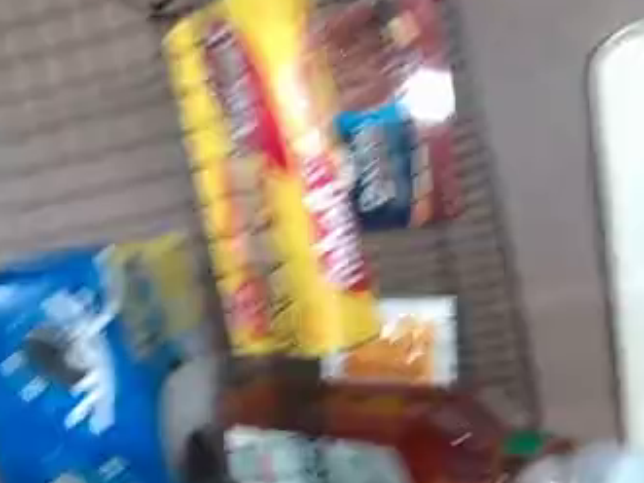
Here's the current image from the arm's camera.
Less than 50 cm between the lens and the Oriental Leaf beverage at (423, 470)?
Options: Yes | No
Yes
Less than 17 cm between the lens and the long yellow packet at (265, 176)?
Options: No | Yes
No
Less than 20 cm between the lens and point (415, 57)?
Options: No | Yes
No
